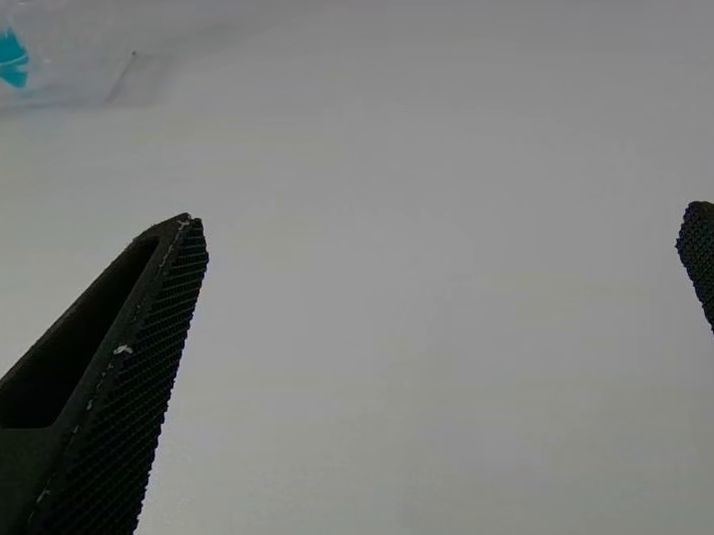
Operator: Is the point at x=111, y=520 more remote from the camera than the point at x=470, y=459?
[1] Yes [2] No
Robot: 2
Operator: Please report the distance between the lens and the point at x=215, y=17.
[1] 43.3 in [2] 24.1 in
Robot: 2
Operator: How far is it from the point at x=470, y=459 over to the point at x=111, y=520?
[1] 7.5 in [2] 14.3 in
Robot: 1
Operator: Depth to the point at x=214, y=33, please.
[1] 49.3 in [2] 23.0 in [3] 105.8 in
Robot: 2
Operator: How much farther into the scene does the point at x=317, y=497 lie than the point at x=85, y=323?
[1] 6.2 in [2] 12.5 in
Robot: 1
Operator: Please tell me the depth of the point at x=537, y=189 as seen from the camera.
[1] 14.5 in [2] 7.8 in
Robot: 1
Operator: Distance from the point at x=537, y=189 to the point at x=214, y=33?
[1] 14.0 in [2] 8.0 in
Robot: 1
